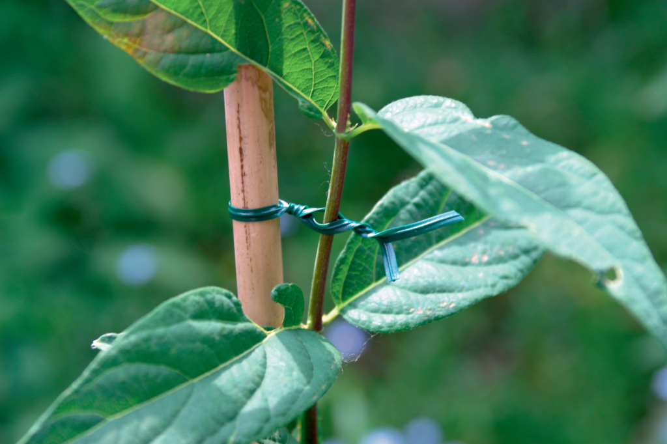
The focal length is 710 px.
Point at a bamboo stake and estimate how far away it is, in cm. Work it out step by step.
Location: (255, 191)
Edges: (247, 64), (260, 325)
Size in pixels = √((260 − 247)² + (325 − 64)²) = 261 px
Real size ≈ 6.0 cm
Distance = focal length × real size ÷ size in pixels = 710 × 6.0 ÷ 261 = 16.3 cm
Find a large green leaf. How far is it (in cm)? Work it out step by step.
Location: (428, 261)
Edges: (332, 289), (526, 231)
Size in pixels = √((526 − 332)² + (289 − 231)²) = 202 px
Real size ≈ 5.1 cm
Distance = focal length × real size ÷ size in pixels = 710 × 5.1 ÷ 202 = 17.9 cm
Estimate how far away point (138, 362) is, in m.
0.137
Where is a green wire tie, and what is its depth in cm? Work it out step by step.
Location: (348, 226)
Edges: (228, 208), (462, 220)
Size in pixels = √((462 − 228)² + (220 − 208)²) = 234 px
Real size ≈ 5.5 cm
Distance = focal length × real size ÷ size in pixels = 710 × 5.5 ÷ 234 = 16.7 cm
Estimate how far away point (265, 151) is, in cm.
16.1
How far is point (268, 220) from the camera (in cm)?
16.8
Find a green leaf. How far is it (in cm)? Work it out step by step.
Location: (193, 378)
Edges: (22, 439), (337, 351)
Size in pixels = √((337 − 22)² + (439 − 351)²) = 327 px
Real size ≈ 6.5 cm
Distance = focal length × real size ÷ size in pixels = 710 × 6.5 ÷ 327 = 14.1 cm
